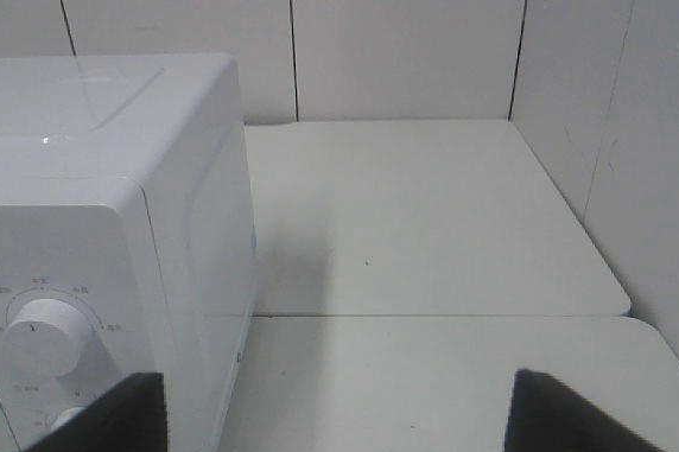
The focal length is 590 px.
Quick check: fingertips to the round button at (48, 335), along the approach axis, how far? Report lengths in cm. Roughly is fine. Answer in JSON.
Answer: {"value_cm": 16}
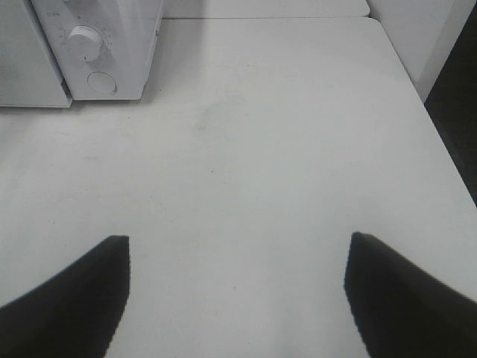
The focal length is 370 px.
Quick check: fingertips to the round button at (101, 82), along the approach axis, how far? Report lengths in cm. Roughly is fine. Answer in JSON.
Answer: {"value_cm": 40}
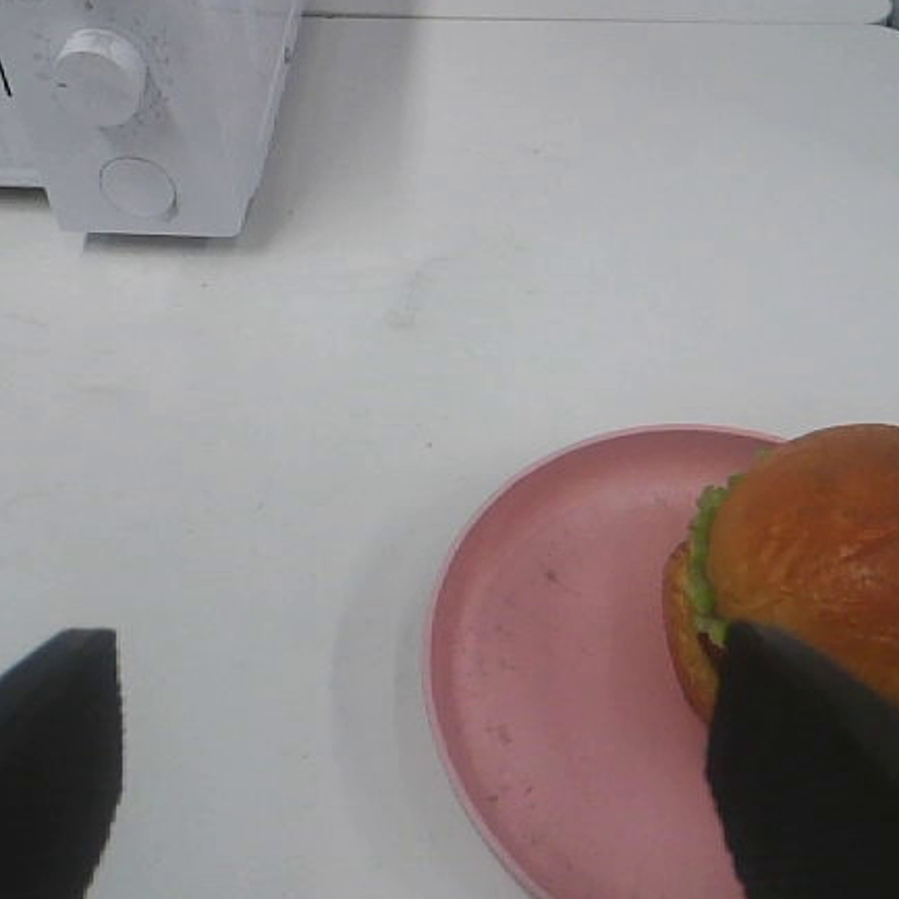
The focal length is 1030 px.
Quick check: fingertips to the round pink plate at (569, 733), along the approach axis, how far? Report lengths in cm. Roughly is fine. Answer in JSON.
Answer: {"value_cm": 20}
